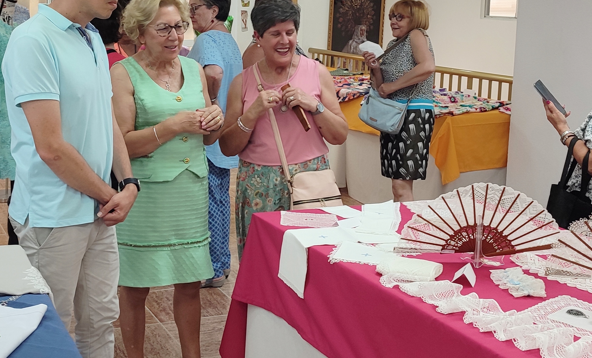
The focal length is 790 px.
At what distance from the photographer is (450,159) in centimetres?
570

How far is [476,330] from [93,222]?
1.25 metres

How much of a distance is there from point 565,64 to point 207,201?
298 centimetres

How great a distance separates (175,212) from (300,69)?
700 mm

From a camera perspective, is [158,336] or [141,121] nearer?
[141,121]

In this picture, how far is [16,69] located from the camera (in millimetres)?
2162

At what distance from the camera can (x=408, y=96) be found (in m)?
5.14

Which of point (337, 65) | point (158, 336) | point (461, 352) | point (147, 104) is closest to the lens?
point (461, 352)

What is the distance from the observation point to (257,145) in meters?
2.94

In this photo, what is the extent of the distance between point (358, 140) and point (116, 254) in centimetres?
411

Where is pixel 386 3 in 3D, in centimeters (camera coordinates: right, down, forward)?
(116, -225, 1002)

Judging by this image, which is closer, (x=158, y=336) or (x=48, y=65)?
(x=48, y=65)

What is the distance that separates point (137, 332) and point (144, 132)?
80 centimetres

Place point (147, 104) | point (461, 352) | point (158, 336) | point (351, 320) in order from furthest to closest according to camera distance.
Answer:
1. point (158, 336)
2. point (147, 104)
3. point (351, 320)
4. point (461, 352)

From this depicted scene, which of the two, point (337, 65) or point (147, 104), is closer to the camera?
point (147, 104)

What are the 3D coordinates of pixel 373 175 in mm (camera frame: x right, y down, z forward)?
(616, -32, 6294)

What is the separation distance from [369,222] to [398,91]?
2.78m

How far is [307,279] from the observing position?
88.3 inches

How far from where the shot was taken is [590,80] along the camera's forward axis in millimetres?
4845

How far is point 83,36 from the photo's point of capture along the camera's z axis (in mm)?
2316

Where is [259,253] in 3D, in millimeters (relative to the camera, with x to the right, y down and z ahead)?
(-116, 235, 2527)

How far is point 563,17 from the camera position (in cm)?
504

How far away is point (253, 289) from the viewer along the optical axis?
255 cm
